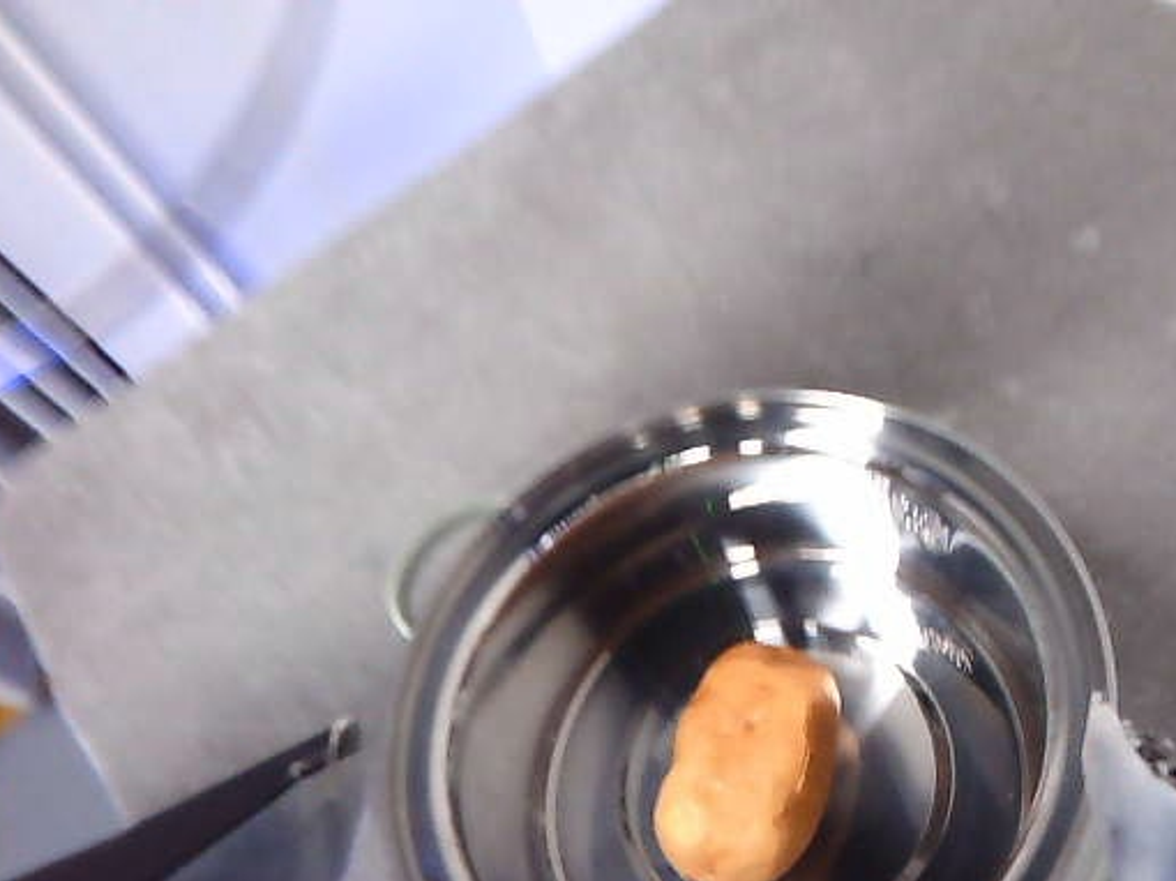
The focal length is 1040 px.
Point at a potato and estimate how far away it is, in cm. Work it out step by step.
Pixel: (752, 764)
Edges: (676, 747), (828, 791)
Apparent size = √((828 − 676)² + (791 − 747)²) = 158 px
Real size ≈ 5.6 cm
Distance = focal length × real size / apparent size = 1040 × 5.6 / 158 = 36.9 cm
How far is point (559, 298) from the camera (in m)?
0.650
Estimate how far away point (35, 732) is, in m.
1.589
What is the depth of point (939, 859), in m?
0.384
